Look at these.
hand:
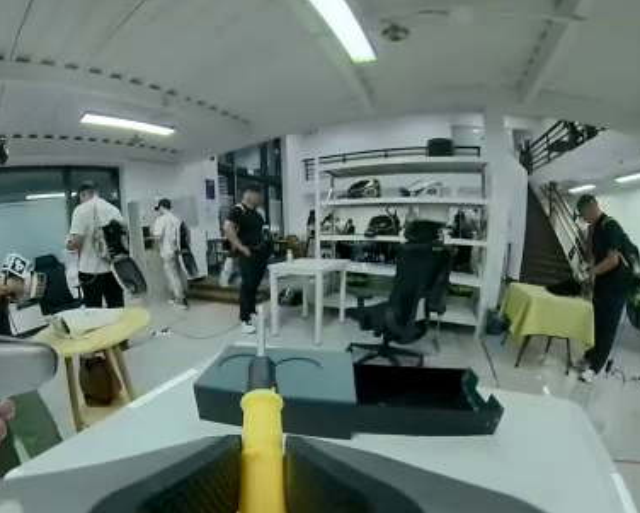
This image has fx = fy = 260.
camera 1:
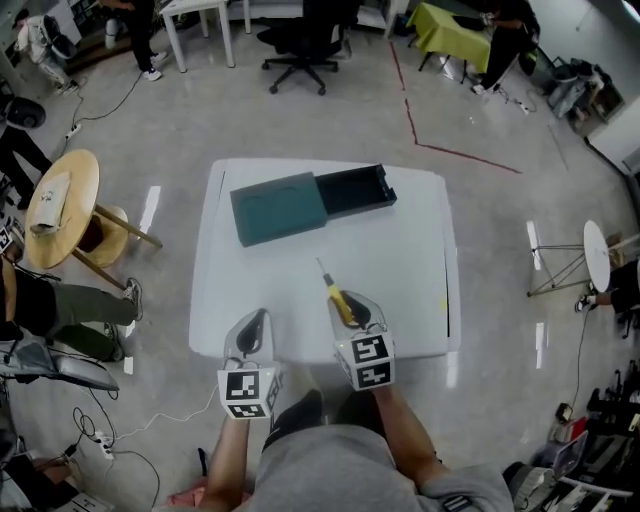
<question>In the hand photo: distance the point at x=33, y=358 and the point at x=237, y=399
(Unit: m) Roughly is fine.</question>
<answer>In the real scene, the point at x=33, y=358 and the point at x=237, y=399 are separated by 0.3 m, point to point.</answer>
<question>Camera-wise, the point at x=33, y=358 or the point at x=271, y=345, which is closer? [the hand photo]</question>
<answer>Weighing the point at x=33, y=358 against the point at x=271, y=345 for camera distance, the nearer is the point at x=33, y=358.</answer>
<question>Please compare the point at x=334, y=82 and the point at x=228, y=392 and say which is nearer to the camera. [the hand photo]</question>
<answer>Between the point at x=228, y=392 and the point at x=334, y=82, the nearer to the camera turns out to be the point at x=228, y=392.</answer>
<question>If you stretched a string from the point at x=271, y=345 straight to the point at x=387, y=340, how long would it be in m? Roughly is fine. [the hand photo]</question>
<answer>Between the point at x=271, y=345 and the point at x=387, y=340, the distance is 1.1 m.</answer>
